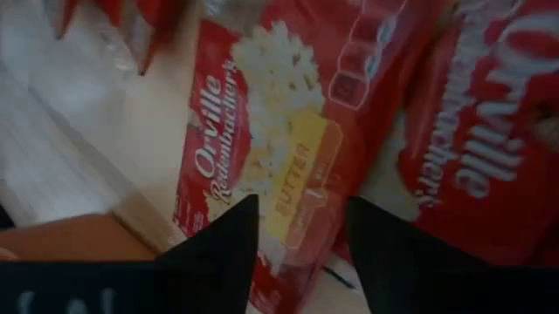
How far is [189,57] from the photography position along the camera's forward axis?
17.2 centimetres

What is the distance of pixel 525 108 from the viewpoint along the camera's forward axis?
3.39 inches

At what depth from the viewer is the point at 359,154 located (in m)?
0.107

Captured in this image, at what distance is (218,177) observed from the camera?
5.85 inches

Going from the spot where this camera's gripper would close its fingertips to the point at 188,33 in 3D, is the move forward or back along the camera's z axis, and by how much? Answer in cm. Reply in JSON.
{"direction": "forward", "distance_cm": 5.9}

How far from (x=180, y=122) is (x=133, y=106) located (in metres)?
0.053

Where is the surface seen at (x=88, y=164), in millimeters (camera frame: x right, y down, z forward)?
(-181, 4, 263)

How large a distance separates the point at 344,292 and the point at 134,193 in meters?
0.180

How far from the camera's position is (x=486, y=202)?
9.7 cm

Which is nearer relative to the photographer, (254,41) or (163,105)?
(254,41)

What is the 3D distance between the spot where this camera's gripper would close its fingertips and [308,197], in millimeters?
11

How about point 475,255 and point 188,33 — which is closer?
point 475,255

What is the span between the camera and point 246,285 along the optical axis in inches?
3.27

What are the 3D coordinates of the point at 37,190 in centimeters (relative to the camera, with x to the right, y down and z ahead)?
(-29.7, 3.7, 34.0)

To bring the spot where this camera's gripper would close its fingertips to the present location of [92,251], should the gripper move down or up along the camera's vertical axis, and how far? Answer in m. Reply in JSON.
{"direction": "down", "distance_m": 0.048}

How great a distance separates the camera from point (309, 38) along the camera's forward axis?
0.107 m

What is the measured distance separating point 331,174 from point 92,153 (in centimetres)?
24.1

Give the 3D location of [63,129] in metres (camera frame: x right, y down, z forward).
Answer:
(-0.216, -0.030, 0.277)

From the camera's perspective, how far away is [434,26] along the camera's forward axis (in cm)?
9.5

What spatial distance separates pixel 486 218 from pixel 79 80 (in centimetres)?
30.2

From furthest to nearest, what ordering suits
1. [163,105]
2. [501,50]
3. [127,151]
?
[127,151]
[163,105]
[501,50]

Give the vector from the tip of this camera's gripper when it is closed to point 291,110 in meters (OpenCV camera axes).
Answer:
(-0.006, -0.040, 0.007)

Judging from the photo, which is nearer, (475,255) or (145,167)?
(475,255)

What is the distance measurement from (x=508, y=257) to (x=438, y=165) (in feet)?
0.129

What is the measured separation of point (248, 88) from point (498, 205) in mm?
105

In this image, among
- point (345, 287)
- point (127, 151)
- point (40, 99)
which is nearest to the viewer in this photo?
point (345, 287)

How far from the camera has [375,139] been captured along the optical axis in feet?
0.348
